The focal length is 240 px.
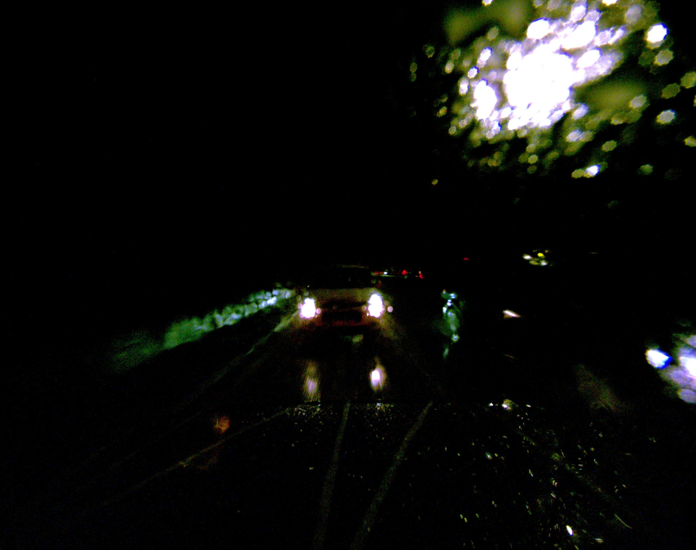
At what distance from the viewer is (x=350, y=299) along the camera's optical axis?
537cm

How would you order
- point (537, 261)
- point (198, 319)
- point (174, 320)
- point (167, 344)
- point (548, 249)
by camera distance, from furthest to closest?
point (537, 261) > point (548, 249) > point (198, 319) > point (174, 320) > point (167, 344)

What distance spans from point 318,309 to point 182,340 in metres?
2.49

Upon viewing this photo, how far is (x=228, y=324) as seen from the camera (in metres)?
6.09

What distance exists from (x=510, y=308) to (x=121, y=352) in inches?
201

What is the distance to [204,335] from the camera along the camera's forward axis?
16.6 feet

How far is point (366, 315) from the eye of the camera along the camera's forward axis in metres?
5.61

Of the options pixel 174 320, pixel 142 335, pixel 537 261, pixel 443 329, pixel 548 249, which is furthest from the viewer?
pixel 537 261

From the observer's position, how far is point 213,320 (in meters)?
5.29

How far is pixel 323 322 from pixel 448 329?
9.07 feet

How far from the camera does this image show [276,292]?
33.9 feet

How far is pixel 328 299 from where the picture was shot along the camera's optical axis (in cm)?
535

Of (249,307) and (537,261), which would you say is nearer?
(249,307)

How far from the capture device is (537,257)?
7093cm

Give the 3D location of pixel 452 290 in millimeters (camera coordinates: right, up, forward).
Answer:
(2193, -278, 5224)

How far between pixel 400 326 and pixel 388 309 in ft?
10.7

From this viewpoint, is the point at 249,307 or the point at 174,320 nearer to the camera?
the point at 174,320

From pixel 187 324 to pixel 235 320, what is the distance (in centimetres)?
182

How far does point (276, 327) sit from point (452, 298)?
4.80m

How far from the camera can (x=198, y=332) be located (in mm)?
4898

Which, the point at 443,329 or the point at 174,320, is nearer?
the point at 174,320

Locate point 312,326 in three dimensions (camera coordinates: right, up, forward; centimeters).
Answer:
(-76, -101, 501)

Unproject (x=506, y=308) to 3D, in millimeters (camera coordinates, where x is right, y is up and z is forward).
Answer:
(1934, -383, 3016)
